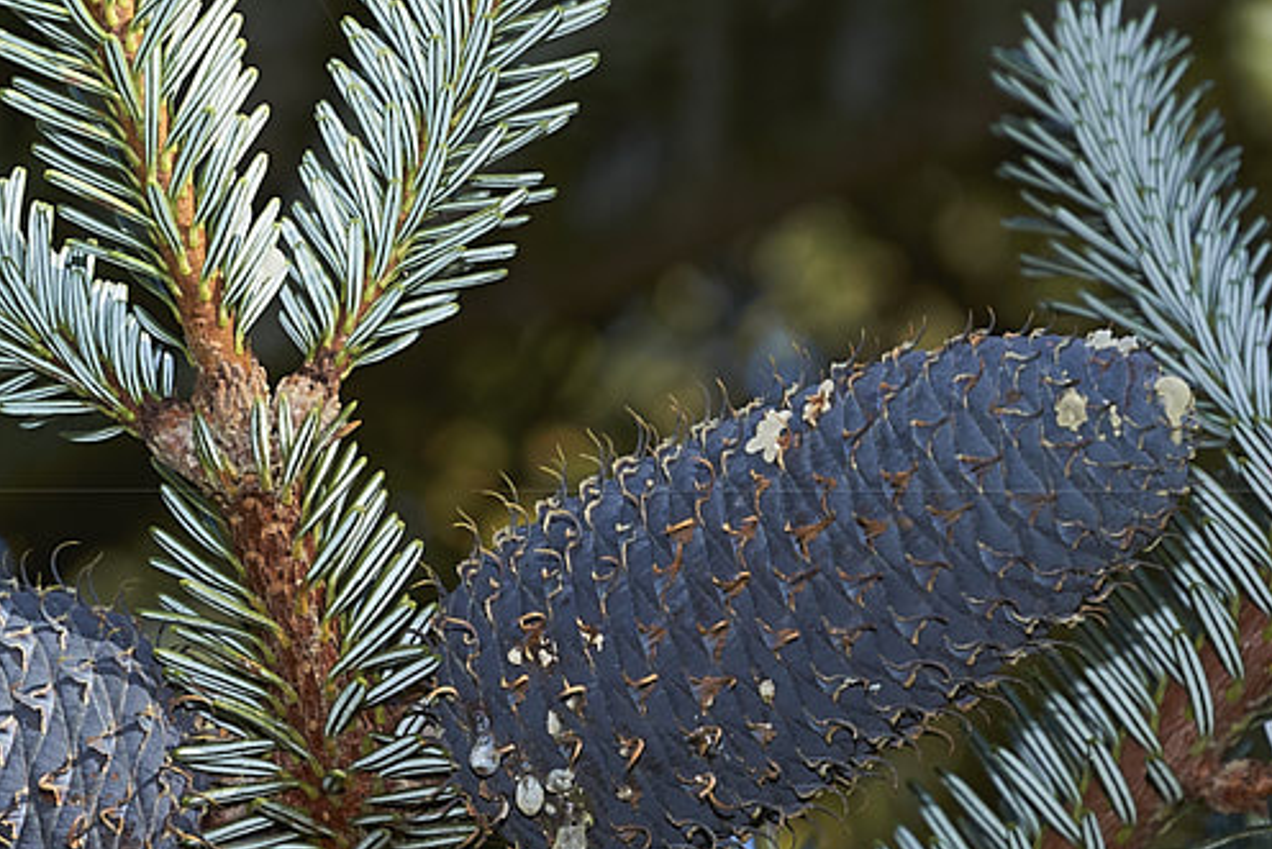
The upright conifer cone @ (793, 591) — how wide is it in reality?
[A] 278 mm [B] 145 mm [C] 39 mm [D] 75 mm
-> C
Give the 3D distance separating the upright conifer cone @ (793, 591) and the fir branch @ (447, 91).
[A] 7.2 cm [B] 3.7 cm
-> A
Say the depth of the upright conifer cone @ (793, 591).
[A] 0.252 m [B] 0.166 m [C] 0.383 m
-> A
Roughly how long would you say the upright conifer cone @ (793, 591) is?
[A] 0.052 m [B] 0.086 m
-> B
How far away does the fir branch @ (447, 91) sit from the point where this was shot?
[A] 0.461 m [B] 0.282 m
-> B
